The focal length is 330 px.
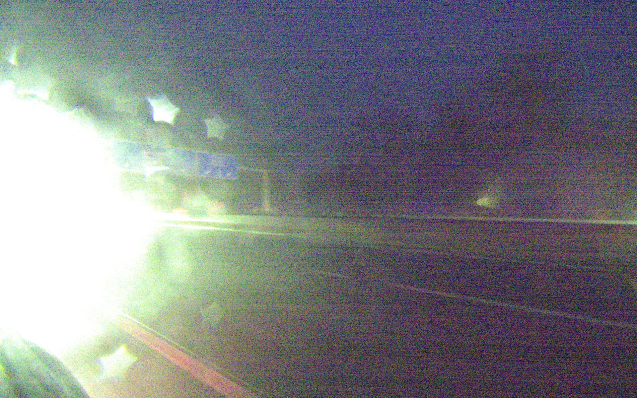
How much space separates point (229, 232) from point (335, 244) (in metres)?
6.94

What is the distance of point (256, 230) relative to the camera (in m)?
15.6

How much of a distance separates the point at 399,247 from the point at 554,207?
4119 centimetres

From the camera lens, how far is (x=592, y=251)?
770cm

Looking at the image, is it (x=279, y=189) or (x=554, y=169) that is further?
(x=279, y=189)

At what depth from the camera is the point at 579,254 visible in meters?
7.80

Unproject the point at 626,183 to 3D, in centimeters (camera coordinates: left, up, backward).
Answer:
(-3827, 172, -4042)

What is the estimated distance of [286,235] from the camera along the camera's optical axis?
14101mm

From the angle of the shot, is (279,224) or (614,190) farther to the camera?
(614,190)

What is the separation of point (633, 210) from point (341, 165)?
50.1 meters

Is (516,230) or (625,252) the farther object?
(516,230)

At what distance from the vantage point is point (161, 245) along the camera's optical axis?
11524 millimetres

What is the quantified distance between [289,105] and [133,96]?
0.79 meters

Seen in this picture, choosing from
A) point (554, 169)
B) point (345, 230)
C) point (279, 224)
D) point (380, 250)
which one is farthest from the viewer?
point (554, 169)

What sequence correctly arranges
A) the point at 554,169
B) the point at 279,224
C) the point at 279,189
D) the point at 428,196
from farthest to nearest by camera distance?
the point at 279,189 > the point at 428,196 > the point at 554,169 > the point at 279,224

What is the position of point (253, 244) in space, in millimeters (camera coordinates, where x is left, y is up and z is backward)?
(2110, -1581, -11639)

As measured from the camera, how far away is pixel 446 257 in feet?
29.6

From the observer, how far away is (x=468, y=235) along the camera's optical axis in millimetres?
9560

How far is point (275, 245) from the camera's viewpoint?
437 inches

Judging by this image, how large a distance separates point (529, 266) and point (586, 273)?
3.07ft

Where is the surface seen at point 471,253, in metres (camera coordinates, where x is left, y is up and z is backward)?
(-4.36, -1.50, -9.14)

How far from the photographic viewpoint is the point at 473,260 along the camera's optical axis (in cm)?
846

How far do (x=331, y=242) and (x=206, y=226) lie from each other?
9.43 metres
